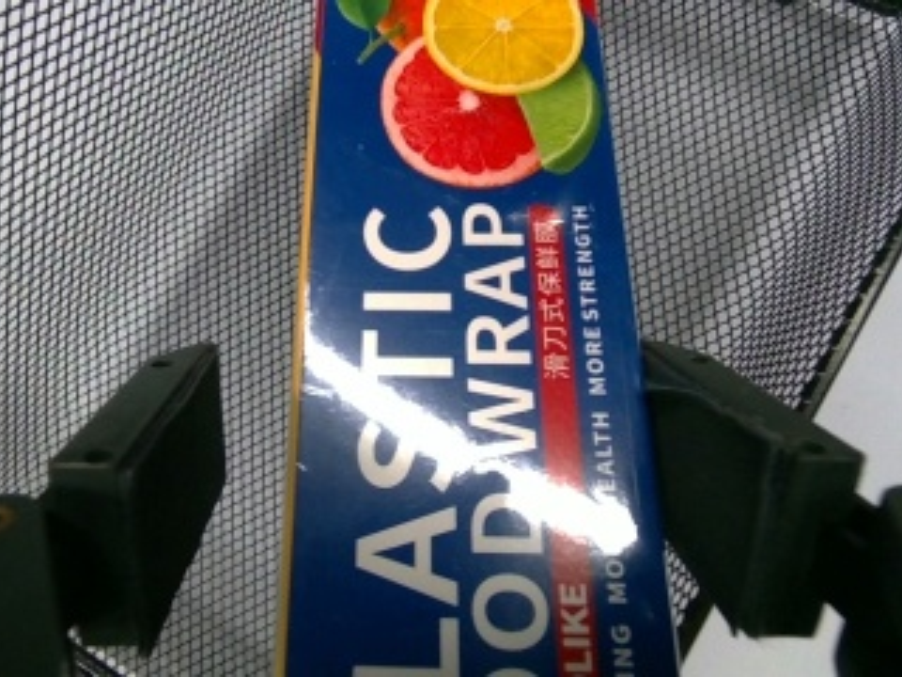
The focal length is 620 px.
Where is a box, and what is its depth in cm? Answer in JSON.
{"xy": [477, 568], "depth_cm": 7.3}
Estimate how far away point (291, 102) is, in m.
0.22
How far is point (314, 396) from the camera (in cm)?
8.0
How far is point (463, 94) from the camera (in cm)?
9.2
